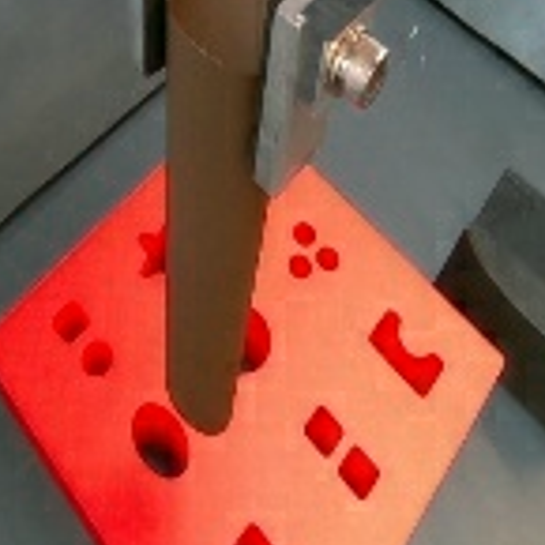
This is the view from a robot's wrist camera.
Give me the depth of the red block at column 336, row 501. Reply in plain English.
From the viewpoint of this photo, the red block at column 336, row 501 is 33.2 cm away.
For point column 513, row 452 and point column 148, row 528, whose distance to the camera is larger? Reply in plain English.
Between point column 513, row 452 and point column 148, row 528, the object deeper in the scene is point column 513, row 452.
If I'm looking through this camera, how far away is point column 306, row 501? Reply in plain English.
In camera coordinates, point column 306, row 501 has a depth of 32.9 cm.
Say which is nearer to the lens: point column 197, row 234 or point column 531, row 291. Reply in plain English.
In this photo, of point column 197, row 234 and point column 531, row 291, the one closer to the camera is point column 197, row 234.
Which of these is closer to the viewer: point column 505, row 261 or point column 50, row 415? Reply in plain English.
Weighing point column 505, row 261 against point column 50, row 415 for camera distance, the nearer is point column 50, row 415.
